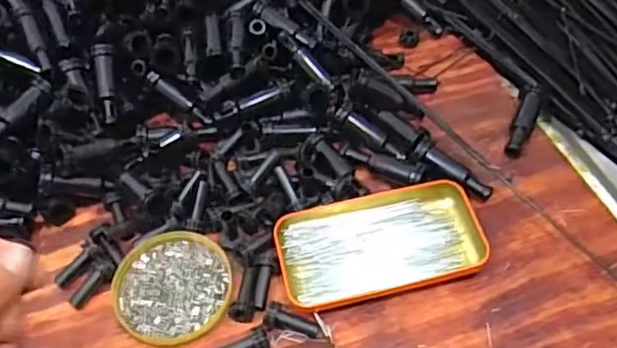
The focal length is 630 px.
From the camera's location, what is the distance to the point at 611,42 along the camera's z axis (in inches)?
21.18

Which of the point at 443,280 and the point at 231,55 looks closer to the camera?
the point at 443,280

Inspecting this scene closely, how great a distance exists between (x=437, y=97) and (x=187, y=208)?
0.795ft

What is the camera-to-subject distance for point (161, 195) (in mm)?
477

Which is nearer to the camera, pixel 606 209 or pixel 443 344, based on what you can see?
pixel 443 344

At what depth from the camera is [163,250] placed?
0.476 metres

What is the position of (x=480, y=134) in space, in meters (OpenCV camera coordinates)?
(0.145, -0.033, 0.536)

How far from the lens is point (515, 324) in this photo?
0.429 metres

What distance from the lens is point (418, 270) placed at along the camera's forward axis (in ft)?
1.494

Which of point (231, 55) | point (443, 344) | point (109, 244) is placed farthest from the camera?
point (231, 55)

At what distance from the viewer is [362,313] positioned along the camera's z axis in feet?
1.444

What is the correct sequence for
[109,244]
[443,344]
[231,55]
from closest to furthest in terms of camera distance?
[443,344] < [109,244] < [231,55]

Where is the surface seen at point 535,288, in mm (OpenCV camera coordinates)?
(160, 81, 444)

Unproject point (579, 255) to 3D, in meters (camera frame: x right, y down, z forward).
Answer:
(0.195, 0.059, 0.457)

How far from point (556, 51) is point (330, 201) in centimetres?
25.1

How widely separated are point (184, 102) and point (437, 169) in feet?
0.719

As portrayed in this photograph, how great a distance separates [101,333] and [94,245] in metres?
0.067

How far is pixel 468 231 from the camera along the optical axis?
0.461 metres

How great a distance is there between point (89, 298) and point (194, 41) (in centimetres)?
23.6

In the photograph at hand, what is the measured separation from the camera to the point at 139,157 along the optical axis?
1.701 ft

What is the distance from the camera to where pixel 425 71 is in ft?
1.911

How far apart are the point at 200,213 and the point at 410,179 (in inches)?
6.35
